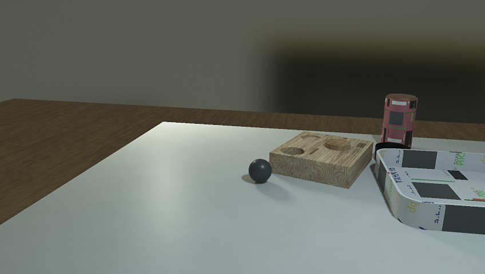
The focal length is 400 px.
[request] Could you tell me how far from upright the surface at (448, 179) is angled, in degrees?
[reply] 90 deg
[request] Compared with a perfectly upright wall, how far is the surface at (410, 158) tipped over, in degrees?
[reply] 0 deg
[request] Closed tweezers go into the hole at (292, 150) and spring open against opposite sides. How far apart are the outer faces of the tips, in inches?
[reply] 1.8 inches
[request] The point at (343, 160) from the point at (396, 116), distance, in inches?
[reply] 9.3 inches
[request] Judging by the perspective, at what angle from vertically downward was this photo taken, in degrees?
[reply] 74 deg
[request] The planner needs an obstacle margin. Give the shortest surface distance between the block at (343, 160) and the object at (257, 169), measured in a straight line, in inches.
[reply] 1.1 inches
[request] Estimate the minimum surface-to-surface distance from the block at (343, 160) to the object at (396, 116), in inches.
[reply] 3.1 inches
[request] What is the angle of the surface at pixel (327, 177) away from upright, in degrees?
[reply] 0 deg
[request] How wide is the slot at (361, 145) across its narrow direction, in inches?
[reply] 0.6 inches
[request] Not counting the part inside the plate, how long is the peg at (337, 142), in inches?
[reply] 0.4 inches
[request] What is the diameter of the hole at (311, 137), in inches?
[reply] 1.7 inches
